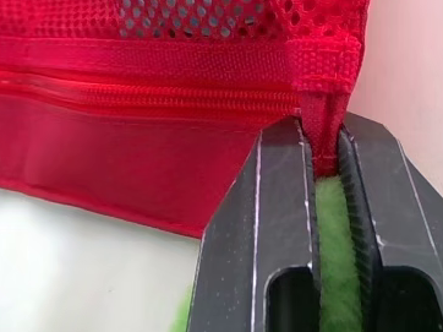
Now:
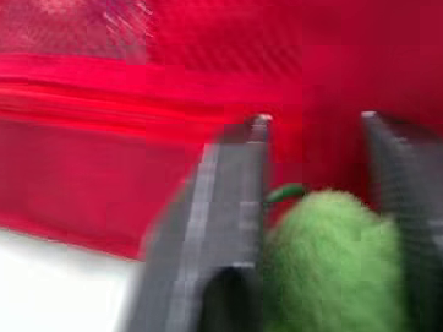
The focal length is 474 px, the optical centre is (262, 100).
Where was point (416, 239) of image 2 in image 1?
on the gripper
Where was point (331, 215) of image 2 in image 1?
moved
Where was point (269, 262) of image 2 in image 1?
on the gripper
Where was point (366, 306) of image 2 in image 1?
moved
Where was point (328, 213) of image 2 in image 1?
moved
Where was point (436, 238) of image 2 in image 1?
on the gripper
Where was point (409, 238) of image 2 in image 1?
on the gripper
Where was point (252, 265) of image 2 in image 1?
on the gripper
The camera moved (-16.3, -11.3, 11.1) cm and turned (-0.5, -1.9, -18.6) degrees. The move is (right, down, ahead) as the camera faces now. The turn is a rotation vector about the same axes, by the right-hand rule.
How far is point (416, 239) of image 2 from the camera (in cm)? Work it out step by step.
In image 1: it moves with the camera, so can't triangulate
Depth ≈ 6.4 cm
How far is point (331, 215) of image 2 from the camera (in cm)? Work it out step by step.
In image 1: it moved, so can't triangulate
Depth ≈ 7.5 cm
